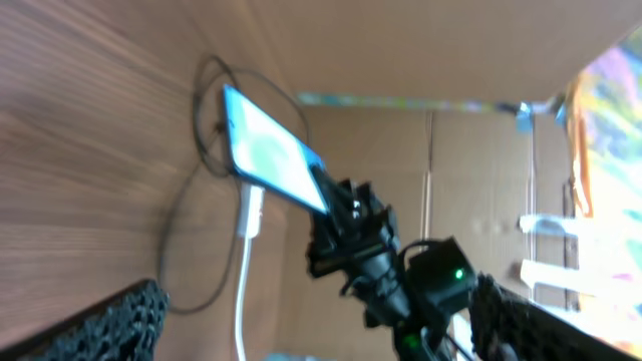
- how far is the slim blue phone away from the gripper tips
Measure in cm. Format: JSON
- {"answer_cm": 16.4}
